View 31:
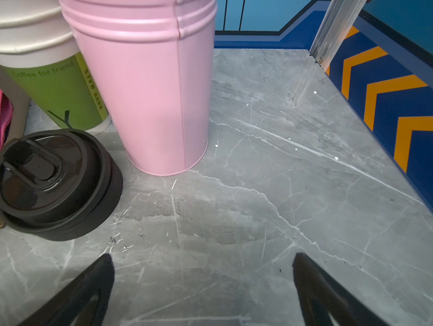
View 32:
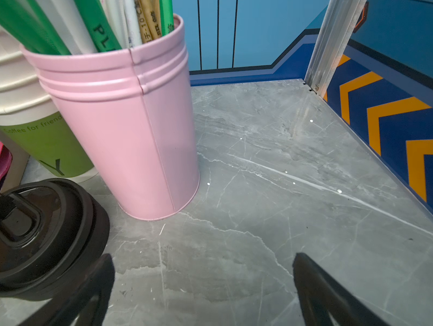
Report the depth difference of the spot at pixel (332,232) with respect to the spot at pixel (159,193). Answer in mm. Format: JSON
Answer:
{"answer_mm": 27}
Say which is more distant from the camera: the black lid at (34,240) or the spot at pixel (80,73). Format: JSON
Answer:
{"answer": "black lid at (34,240)"}
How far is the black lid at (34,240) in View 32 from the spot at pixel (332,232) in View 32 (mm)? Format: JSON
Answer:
{"answer_mm": 269}
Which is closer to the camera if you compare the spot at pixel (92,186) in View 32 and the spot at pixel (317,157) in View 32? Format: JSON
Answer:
{"answer": "spot at pixel (92,186) in View 32"}
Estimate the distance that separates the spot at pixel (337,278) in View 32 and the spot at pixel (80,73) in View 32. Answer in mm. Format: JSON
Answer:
{"answer_mm": 237}
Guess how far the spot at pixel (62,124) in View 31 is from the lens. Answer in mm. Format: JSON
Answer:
{"answer_mm": 200}
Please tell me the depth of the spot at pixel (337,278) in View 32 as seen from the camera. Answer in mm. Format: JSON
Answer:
{"answer_mm": 170}
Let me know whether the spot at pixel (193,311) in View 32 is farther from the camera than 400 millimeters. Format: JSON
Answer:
{"answer": false}
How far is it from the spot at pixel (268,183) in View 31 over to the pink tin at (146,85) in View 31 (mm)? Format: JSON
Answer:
{"answer_mm": 161}
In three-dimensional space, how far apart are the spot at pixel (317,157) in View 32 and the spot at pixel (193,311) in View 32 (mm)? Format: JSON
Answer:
{"answer_mm": 230}
